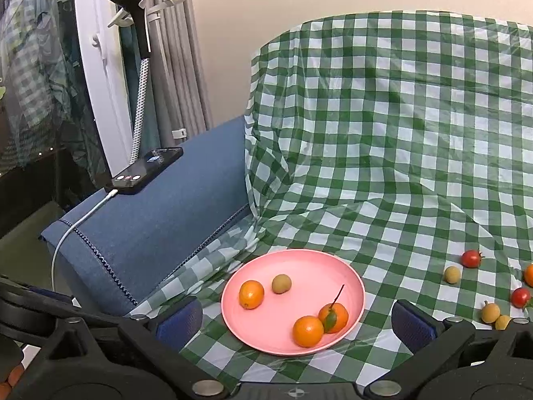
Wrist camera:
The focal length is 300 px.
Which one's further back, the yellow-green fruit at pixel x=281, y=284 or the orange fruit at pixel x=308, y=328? The yellow-green fruit.
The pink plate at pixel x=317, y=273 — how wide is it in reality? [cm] 19.2 cm.
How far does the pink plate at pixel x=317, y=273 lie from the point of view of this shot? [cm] 45.7 cm.
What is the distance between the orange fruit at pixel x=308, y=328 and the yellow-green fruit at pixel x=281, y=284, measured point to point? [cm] 9.5 cm.
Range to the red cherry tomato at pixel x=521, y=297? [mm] 345 mm.
